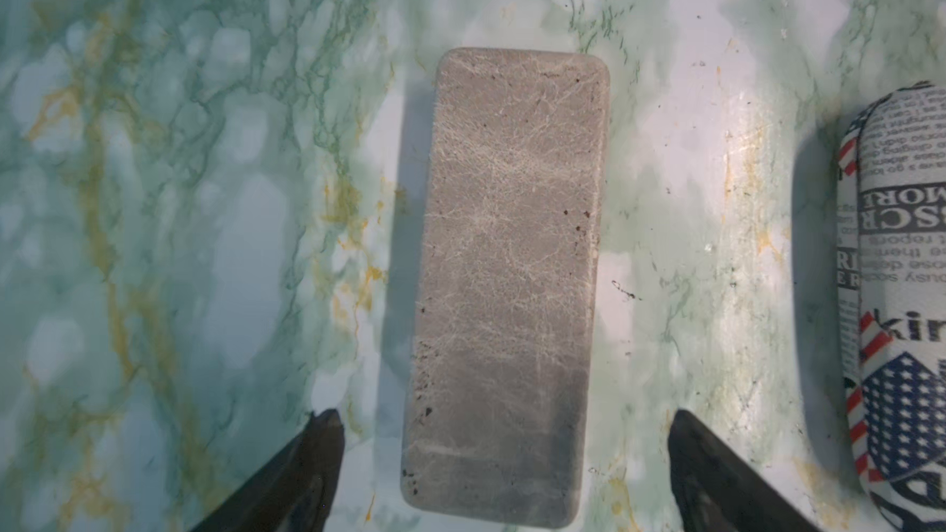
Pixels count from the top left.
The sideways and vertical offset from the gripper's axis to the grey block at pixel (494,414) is 0.2 cm to the left and 2.8 cm down.
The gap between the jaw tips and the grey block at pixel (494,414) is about 3.8 cm.
